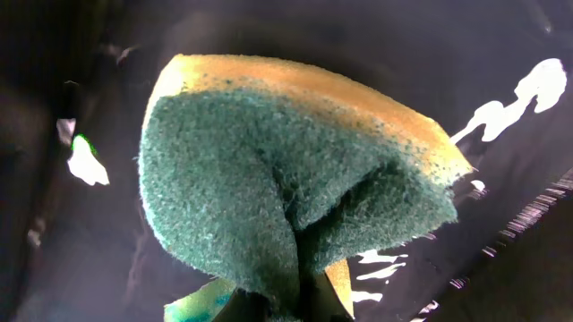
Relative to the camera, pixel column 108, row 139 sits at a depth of 3 in.
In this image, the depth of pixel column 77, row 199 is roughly 4 in.
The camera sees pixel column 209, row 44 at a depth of 3 in.
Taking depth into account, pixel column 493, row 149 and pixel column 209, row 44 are 4 in apart.
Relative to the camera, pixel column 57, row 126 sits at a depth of 3 in.
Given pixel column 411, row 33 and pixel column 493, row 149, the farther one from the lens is pixel column 493, row 149.
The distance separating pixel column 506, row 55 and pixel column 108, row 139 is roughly 5 in.
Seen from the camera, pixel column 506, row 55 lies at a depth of 4 in.
